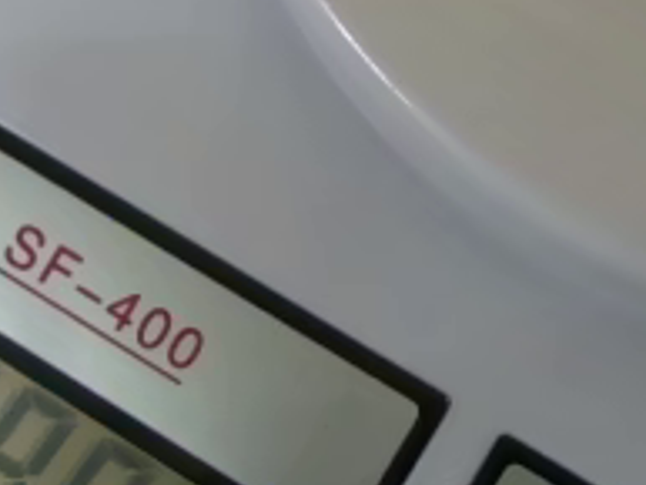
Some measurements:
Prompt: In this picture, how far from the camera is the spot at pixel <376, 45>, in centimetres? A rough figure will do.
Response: 10cm

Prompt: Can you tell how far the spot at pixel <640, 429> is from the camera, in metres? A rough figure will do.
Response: 0.10m

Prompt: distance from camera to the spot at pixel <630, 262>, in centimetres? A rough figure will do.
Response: 9cm

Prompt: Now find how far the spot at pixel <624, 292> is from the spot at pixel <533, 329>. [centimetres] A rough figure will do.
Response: 1cm

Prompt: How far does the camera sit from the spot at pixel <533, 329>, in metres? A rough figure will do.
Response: 0.10m

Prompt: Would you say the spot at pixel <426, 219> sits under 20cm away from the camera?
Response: yes

